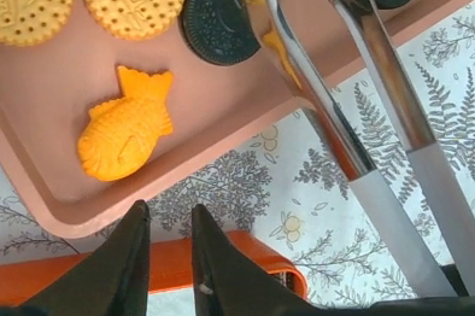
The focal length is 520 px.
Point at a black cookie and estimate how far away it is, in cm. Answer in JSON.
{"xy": [221, 41], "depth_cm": 25.9}
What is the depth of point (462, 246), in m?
0.210
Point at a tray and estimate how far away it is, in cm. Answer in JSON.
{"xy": [29, 98], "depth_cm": 24.7}
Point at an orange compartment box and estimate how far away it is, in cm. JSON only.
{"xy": [1, 285], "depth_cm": 25.0}
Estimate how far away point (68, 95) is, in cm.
25.2
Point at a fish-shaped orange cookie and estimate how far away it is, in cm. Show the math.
Position in the image: (129, 123)
Endpoints: (95, 176), (161, 74)
Apparent span = √((161 − 95)² + (176 − 74)²) = 121 px
Physical span ≈ 5.9 cm
Depth = focal length × physical span ÷ apparent span = 520 × 5.9 ÷ 121 = 25.4 cm
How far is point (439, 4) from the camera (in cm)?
28.9
